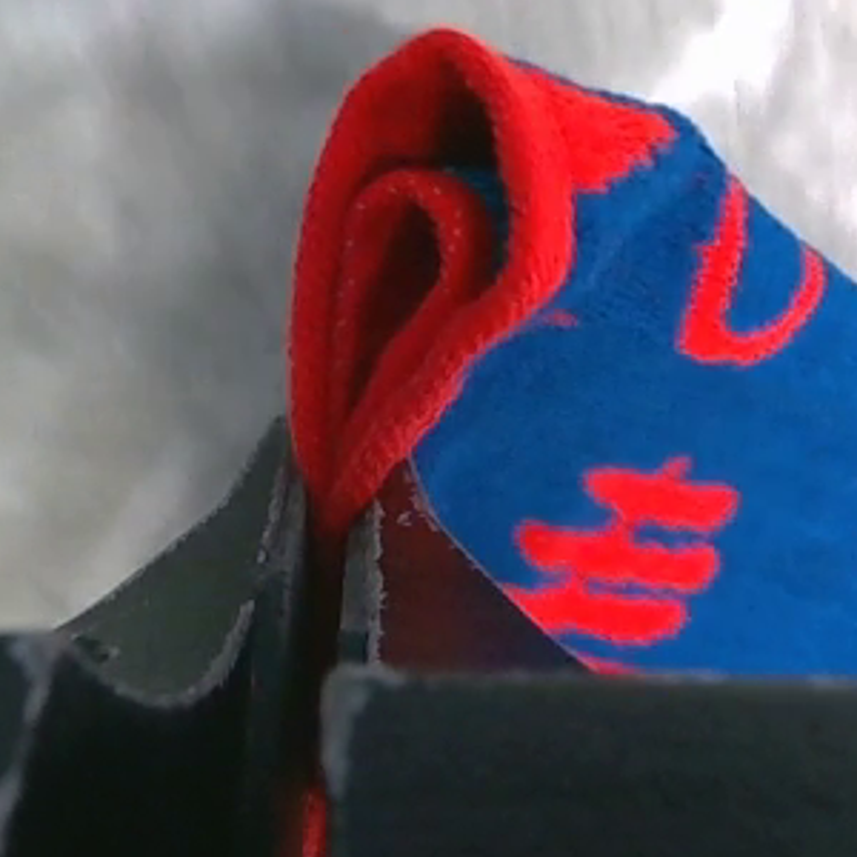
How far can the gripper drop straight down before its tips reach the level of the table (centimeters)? The drop is 5.4 cm.
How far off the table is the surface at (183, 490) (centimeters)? Its height is 0.0 cm.
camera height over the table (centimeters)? The camera is at 17.7 cm.
